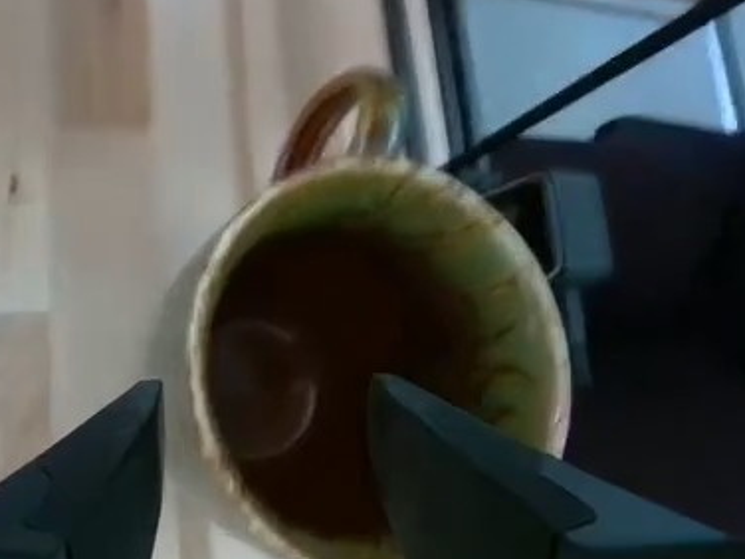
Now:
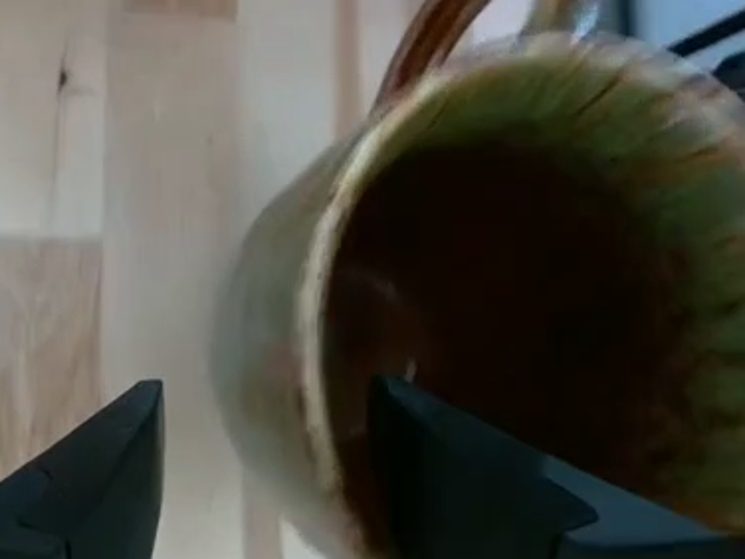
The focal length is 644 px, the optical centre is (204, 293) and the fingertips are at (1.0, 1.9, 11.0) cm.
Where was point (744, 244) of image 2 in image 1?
[504, 287]
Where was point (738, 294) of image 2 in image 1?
[506, 322]
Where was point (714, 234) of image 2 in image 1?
[486, 282]
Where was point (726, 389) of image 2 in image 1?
[505, 388]
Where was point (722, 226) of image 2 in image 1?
[489, 276]
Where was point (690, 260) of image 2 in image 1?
[474, 301]
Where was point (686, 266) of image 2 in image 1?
[473, 305]
